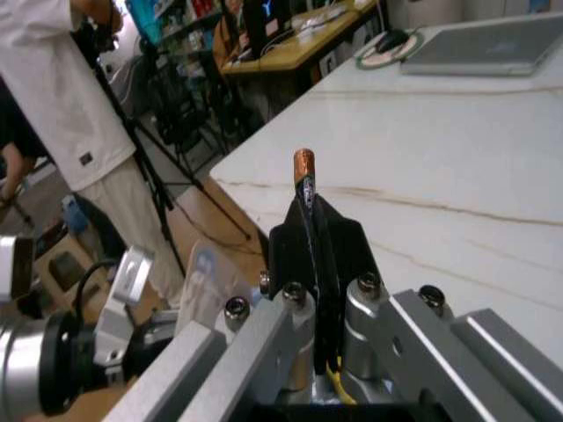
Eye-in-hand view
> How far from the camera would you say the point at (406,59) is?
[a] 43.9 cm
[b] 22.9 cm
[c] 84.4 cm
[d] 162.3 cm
[c]
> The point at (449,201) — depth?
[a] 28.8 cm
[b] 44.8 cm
[b]
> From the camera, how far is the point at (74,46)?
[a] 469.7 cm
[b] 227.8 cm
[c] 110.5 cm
[c]
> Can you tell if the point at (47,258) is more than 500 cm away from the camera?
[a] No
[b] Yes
[a]
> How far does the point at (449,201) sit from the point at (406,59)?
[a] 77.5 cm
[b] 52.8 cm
[b]
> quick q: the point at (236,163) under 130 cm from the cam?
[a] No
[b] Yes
[b]
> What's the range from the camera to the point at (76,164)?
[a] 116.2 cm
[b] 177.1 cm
[a]
